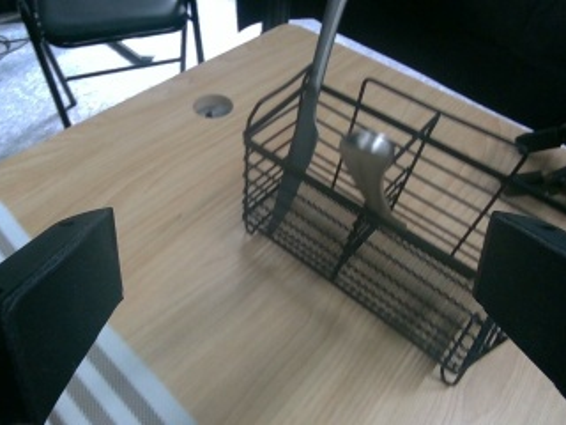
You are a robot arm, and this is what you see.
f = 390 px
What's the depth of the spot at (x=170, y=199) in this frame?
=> 14.7 in.
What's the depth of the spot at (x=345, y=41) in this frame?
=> 60.2 in.
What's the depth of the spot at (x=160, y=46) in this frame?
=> 65.0 in.
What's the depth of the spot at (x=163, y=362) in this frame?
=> 10.9 in.
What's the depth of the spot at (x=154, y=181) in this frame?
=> 15.2 in.
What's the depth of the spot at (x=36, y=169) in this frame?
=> 15.1 in.
